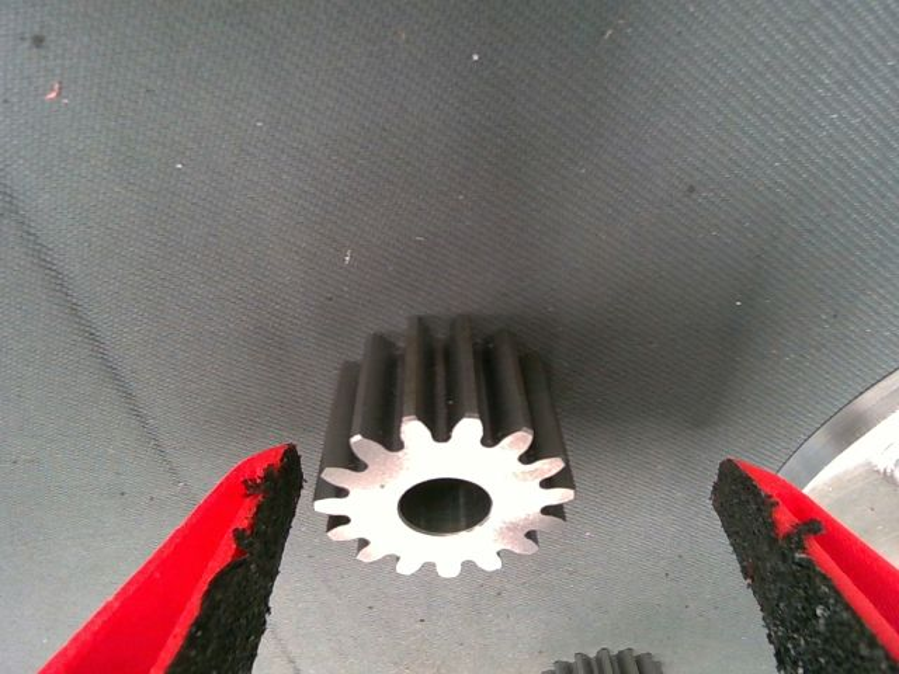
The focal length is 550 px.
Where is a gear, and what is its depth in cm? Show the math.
Pixel: (444, 471)
Edges: (329, 426), (569, 472)
Size in the image = sqrt((569 - 329)^2 + (472 - 426)^2) = 244 px
Actual size: about 3.7 cm
Distance from the camera = focal length * actual size / size in the image = 550 * 3.7 / 244 = 8.3 cm
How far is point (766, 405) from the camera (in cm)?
11.1
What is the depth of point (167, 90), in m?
0.070
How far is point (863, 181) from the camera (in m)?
0.083
